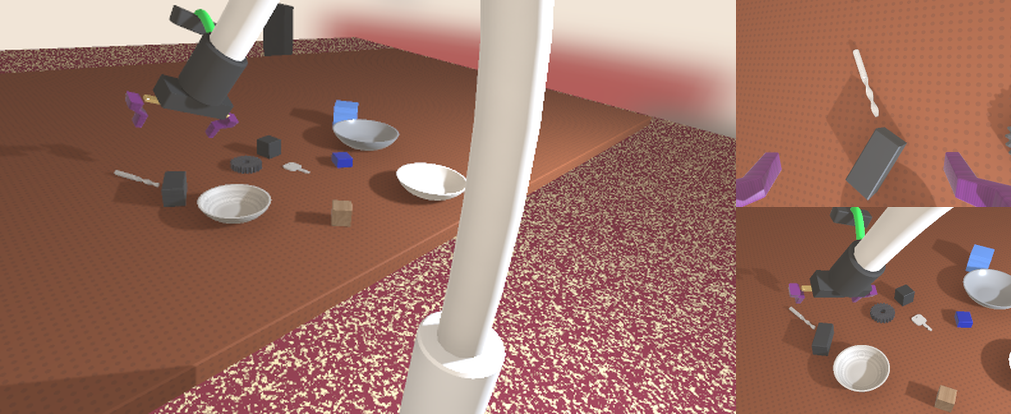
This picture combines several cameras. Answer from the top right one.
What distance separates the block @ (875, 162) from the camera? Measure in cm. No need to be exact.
21 cm

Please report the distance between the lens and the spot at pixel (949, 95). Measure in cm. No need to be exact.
22 cm

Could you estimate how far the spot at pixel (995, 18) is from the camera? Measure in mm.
203 mm

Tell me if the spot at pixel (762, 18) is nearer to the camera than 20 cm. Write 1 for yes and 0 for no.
0

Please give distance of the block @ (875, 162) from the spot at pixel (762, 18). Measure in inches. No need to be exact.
11 in

